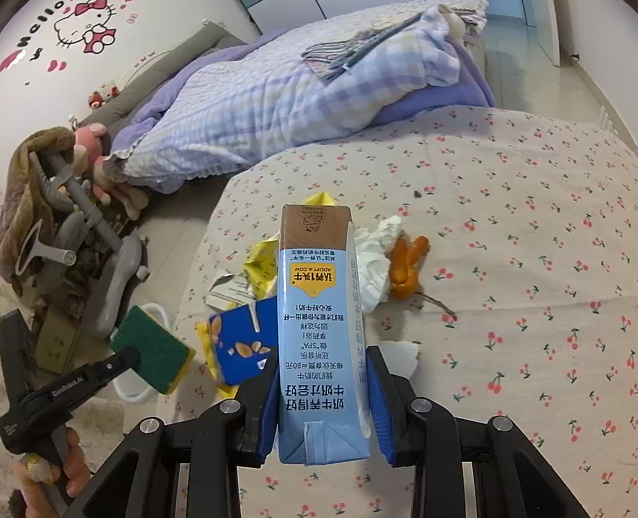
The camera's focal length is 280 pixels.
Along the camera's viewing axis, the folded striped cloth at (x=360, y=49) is twelve inches out.
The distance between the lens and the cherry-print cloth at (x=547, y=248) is eight inches.
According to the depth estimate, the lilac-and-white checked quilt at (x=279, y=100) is nineteen inches from the camera.
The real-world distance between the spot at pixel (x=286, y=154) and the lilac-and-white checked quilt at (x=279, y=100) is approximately five inches.
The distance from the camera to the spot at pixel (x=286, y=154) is eighteen inches.
